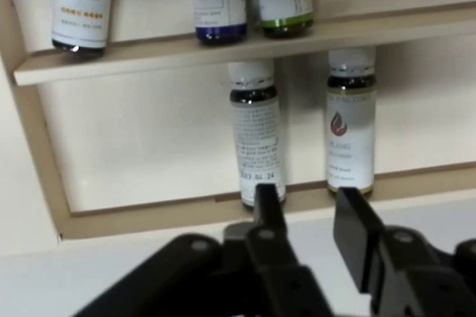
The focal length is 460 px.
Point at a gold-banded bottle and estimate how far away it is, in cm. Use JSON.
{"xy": [353, 138], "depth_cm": 23.1}
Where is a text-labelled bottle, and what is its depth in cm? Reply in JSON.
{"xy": [258, 134], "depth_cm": 23.1}
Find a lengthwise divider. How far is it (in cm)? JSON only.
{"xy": [425, 29], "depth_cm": 21.2}
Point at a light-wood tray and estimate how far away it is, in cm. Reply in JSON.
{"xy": [142, 143], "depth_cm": 24.7}
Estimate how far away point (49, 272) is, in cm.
27.5
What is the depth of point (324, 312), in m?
0.09
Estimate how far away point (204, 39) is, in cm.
21.1
